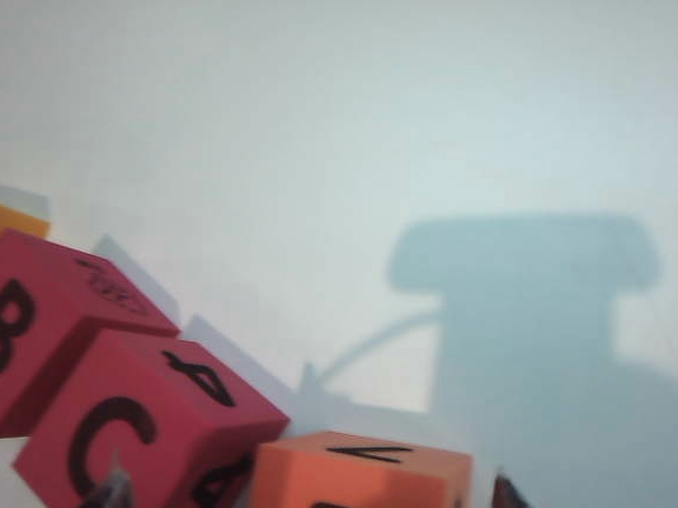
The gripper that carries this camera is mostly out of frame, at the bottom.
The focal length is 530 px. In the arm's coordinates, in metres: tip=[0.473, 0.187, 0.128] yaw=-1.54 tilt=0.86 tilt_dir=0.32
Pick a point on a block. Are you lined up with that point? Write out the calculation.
Block: pixel (338, 499)
Going straight down, the gripper lands at: (371, 472)
Offset right in the picture: about -0.008 m
Offset up in the picture: about -0.007 m
Picture right, in the arm's axes = (cos(yaw), sin(yaw)) = (cos(-1.54), sin(-1.54)) = (0.031, -1.000)
Picture up, in the arm's axes = (-sin(yaw), cos(yaw)) = (1.000, 0.031)
Move = offset right * picture right + offset up * picture up = -0.008 * (0.031, -1.000) + (-0.007) * (1.000, 0.031) = (-0.007, 0.008) m
New position = tip + move = (0.473, 0.187) + (-0.007, 0.008) = (0.466, 0.195) m
Length of the move = sqrt((-0.007)^2 + 0.008^2) = 0.011 m
Lined up (within 0.02 m)? 0.011 < 0.02, so yes
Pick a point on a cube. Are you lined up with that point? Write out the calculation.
Cube: pixel (147, 405)
Going straight down, the gripper lands at: (371, 472)
Offset right in the picture: about -0.068 m
Offset up in the picture: about 0.015 m
Picture right, in the arm's axes = (cos(yaw), sin(yaw)) = (cos(-1.54), sin(-1.54)) = (0.031, -1.000)
Picture up, in the arm's axes = (-sin(yaw), cos(yaw)) = (1.000, 0.031)
Move = offset right * picture right + offset up * picture up = -0.068 * (0.031, -1.000) + 0.015 * (1.000, 0.031) = (0.013, 0.068) m
New position = tip + move = (0.473, 0.187) + (0.013, 0.068) = (0.486, 0.255) m
Length of the move = sqrt(0.013^2 + 0.068^2) = 0.069 m
Lined up (within 0.02 m)? 0.069 >= 0.02, so no
